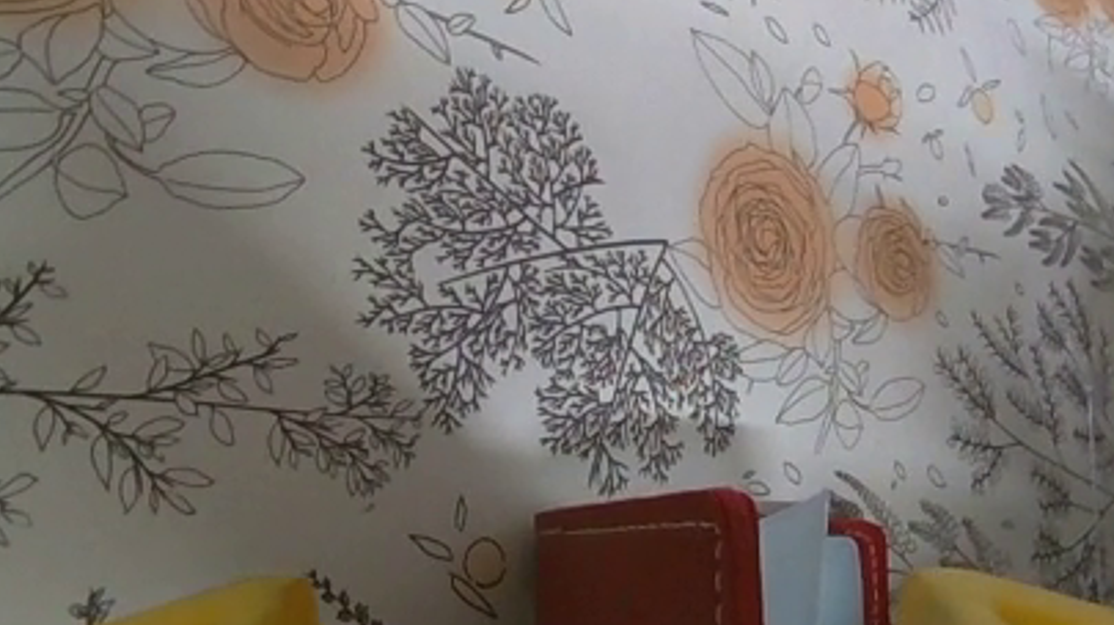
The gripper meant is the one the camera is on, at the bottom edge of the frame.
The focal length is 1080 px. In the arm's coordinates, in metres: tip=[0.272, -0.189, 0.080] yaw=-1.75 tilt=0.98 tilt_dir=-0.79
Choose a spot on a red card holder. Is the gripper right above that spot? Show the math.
Red card holder: at (647, 585)
Going straight down, the gripper lands at: (288, 598)
Offset right in the image ≈ 0.035 m
Offset up in the image ≈ 0.002 m
Image right, in the arm's axes = (cos(yaw), sin(yaw)) = (cos(-1.75), sin(-1.75)) = (-0.178, -0.984)
Image up, in the arm's axes = (-sin(yaw), cos(yaw)) = (0.984, -0.178)
Move = offset right · image right + offset up · image up = 0.035 · (-0.178, -0.984) + 0.002 · (0.984, -0.178) = (-0.004, -0.035) m
Goal = tip + move = (0.272, -0.189) + (-0.004, -0.035) = (0.268, -0.224) m
Length of the move = √((-0.004)² + (-0.035)²) = 0.035 m
Lined up (within 0.02 m)? 0.035 ≥ 0.02, so no
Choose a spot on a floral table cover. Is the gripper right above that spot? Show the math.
Floral table cover: at (378, 61)
Going straight down, the gripper lands at: (288, 598)
Offset right in the image ≈ 0.008 m
Offset up in the image ≈ 0.081 m
Image right, in the arm's axes = (cos(yaw), sin(yaw)) = (cos(-1.75), sin(-1.75)) = (-0.178, -0.984)
Image up, in the arm's axes = (-sin(yaw), cos(yaw)) = (0.984, -0.178)
Move = offset right · image right + offset up · image up = 0.008 · (-0.178, -0.984) + 0.081 · (0.984, -0.178) = (0.078, -0.022) m
Goal = tip + move = (0.272, -0.189) + (0.078, -0.022) = (0.350, -0.211) m
Length of the move = √(0.078² + (-0.022)²) = 0.081 m
Lined up (within 0.02 m)? 0.081 ≥ 0.02, so no
